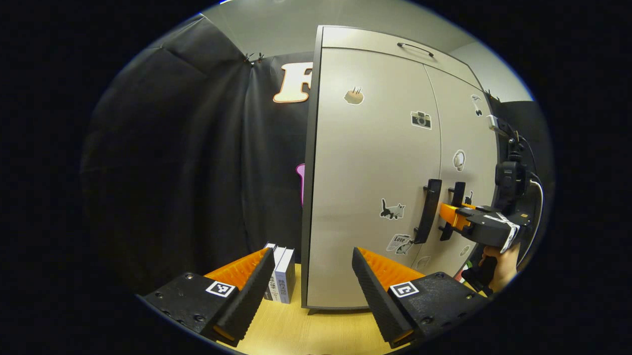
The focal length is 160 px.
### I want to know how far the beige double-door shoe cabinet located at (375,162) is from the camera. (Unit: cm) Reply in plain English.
The photo places the beige double-door shoe cabinet located at (375,162) at a depth of 26.9 cm.

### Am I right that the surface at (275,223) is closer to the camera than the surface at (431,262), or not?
no

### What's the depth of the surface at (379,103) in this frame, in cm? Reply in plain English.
The estimated depth of the surface at (379,103) from the camera is 25.7 cm.

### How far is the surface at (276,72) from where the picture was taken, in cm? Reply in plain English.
Along the camera's viewing axis, the surface at (276,72) is 67.9 cm out.

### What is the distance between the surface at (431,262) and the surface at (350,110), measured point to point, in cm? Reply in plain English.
Taking depth into account, the surface at (431,262) and the surface at (350,110) are 45.3 cm apart.

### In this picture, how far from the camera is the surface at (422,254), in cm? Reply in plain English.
The z-distance from the camera to the surface at (422,254) is 27.6 cm.

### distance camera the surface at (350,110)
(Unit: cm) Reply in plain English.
Measured from the camera, the surface at (350,110) is 26.4 cm away.

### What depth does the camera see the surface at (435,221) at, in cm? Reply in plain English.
The depth at the surface at (435,221) is 26.6 cm.

